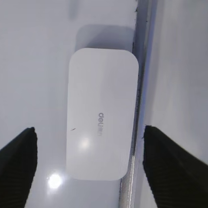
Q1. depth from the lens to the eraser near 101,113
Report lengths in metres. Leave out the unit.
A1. 0.19

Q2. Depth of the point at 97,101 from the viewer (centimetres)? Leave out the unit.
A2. 19

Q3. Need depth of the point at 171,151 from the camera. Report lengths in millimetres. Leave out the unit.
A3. 92

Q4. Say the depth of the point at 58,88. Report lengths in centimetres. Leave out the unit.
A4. 22

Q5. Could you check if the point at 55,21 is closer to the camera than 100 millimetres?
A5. No.

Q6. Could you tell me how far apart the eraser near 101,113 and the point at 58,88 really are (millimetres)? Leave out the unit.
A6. 61

